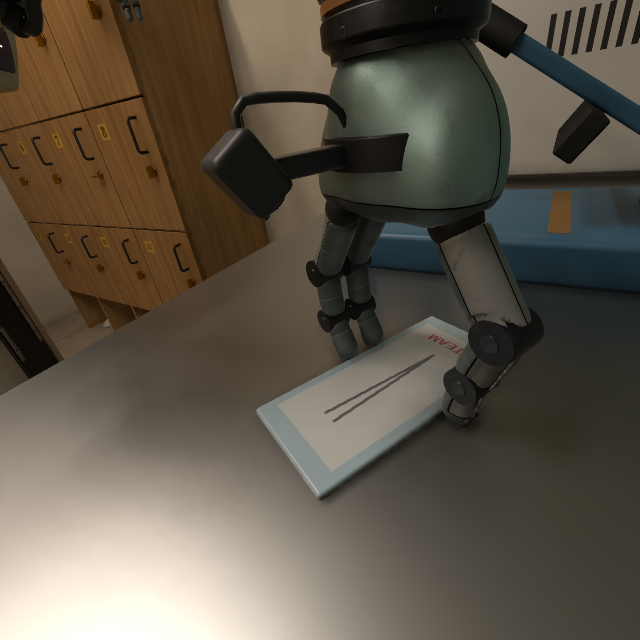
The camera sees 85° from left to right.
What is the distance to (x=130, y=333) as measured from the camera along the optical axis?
0.32 meters

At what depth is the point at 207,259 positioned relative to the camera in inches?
53.44

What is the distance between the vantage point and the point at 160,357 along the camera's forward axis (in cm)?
27.6

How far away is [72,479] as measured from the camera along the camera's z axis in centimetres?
18.5

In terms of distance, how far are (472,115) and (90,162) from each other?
5.420 ft

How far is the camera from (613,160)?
1.692 feet

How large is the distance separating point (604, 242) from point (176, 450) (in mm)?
323

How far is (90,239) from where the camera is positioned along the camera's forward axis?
1663mm

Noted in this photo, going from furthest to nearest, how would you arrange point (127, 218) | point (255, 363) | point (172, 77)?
point (127, 218) → point (172, 77) → point (255, 363)

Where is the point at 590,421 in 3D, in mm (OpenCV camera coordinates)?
(135, 51, 173)

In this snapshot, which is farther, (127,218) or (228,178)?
(127,218)

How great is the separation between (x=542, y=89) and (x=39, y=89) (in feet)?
5.42

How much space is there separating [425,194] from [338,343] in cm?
12.6

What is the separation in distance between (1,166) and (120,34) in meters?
1.30

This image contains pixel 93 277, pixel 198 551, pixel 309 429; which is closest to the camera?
pixel 198 551

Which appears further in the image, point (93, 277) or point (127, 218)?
point (93, 277)

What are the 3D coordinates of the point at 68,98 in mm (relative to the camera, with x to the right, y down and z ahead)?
(-888, -782, 1230)

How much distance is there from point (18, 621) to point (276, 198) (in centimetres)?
18.5

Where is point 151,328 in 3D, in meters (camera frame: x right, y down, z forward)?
(-0.155, 0.008, 0.319)

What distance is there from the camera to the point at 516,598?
118 millimetres

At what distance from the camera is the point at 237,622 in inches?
4.82

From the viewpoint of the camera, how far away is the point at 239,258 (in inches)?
59.17
